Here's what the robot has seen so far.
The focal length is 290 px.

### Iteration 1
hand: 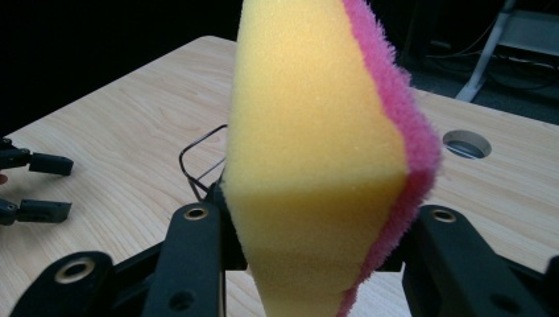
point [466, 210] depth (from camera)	26.8cm
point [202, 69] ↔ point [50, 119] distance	25.4cm
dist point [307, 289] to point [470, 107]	40.4cm
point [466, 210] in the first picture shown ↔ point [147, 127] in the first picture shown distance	40.3cm

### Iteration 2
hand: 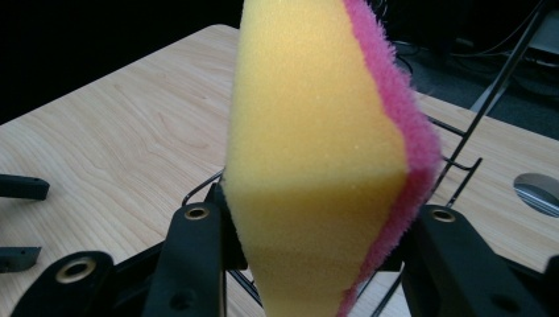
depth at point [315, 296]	6.8cm
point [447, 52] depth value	132.2cm
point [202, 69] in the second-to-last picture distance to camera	52.1cm
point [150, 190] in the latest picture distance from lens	28.8cm

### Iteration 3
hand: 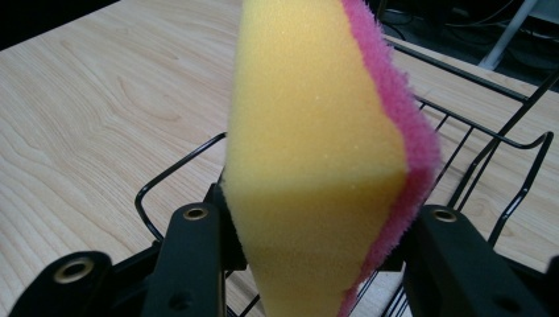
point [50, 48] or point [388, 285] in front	point [388, 285]
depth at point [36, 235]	19.2cm
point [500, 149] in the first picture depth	31.7cm

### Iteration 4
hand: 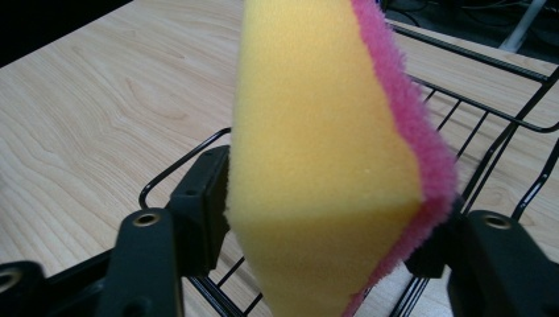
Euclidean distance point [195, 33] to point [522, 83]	33.3cm

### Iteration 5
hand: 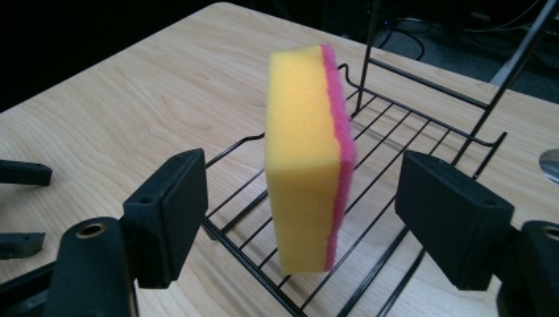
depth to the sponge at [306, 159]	9.0cm

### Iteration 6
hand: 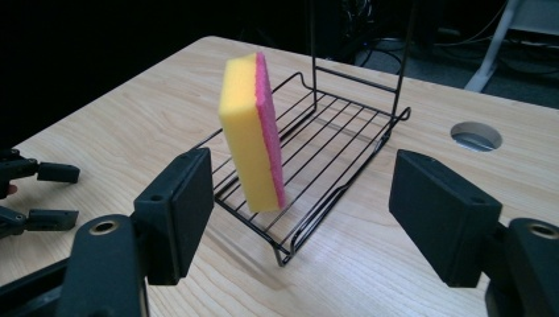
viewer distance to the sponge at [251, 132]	18.0cm
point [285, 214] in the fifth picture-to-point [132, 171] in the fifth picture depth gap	17.5cm
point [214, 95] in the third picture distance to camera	27.2cm
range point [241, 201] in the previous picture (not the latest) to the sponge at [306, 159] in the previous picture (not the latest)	17.1cm
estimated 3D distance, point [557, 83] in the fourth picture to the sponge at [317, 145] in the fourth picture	30.9cm
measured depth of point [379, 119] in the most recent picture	36.0cm
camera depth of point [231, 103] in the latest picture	17.3cm
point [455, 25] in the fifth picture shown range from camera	127.3cm
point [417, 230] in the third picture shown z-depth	7.2cm
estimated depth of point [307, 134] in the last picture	36.0cm
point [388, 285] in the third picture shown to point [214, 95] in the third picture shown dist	21.1cm
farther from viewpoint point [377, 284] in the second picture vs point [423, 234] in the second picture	point [377, 284] in the second picture
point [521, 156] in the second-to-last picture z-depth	25.3cm
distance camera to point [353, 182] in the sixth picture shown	29.6cm
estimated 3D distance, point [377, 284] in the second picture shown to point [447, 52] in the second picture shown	144.1cm
